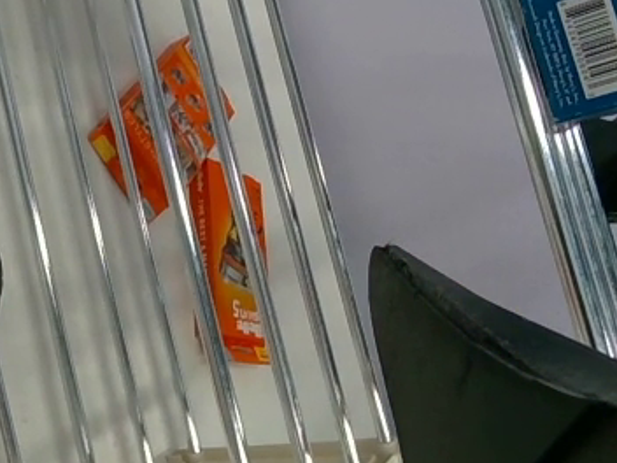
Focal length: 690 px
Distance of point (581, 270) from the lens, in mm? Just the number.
263
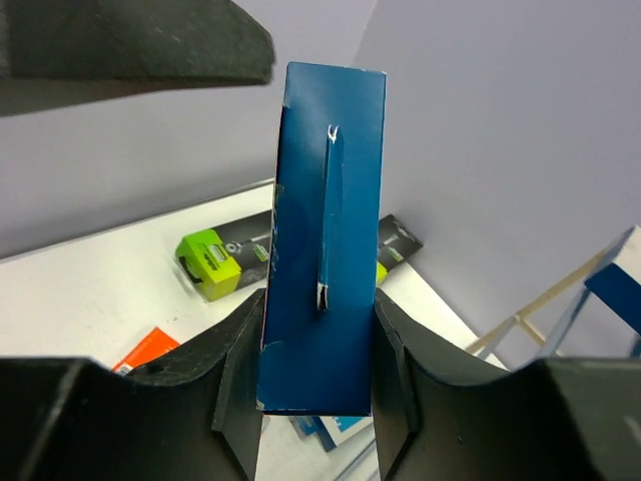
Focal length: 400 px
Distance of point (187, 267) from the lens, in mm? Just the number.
602
